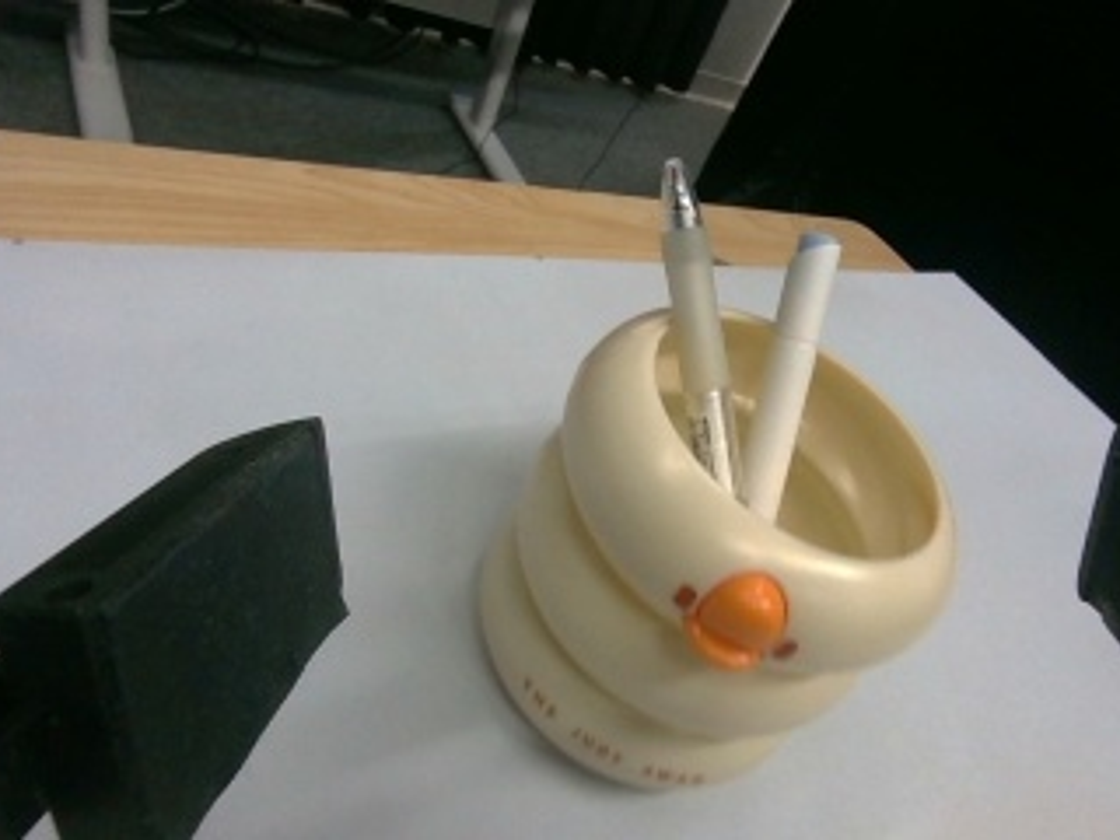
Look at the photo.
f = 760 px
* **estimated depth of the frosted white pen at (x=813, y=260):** 185 millimetres
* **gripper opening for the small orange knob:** 21 millimetres
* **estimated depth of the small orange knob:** 145 millimetres
